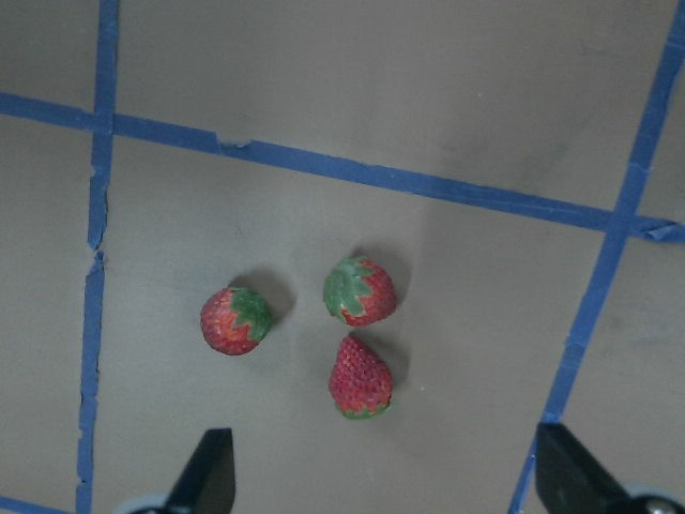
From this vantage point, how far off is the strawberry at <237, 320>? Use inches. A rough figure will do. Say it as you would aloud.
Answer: nine inches
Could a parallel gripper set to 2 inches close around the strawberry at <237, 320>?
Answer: yep
